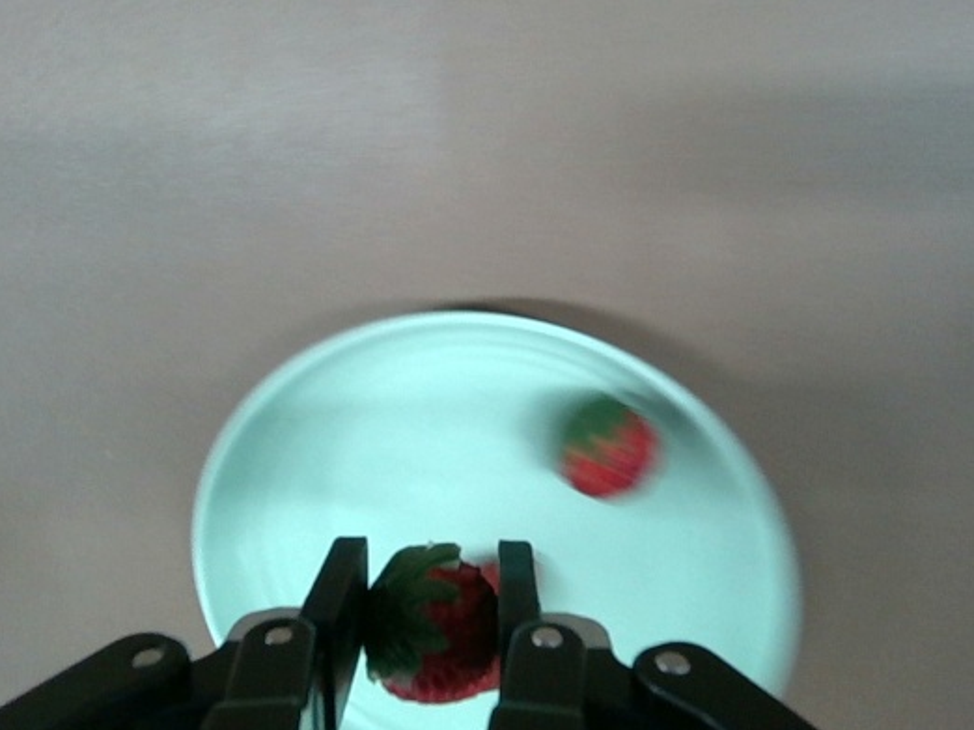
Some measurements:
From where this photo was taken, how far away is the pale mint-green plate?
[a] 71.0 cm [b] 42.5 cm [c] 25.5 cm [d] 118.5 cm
[c] 25.5 cm
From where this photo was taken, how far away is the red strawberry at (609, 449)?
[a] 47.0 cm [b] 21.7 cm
[b] 21.7 cm
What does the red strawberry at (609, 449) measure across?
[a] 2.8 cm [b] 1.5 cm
[a] 2.8 cm
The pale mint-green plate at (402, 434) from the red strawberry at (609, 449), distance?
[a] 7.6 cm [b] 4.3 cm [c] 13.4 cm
[a] 7.6 cm
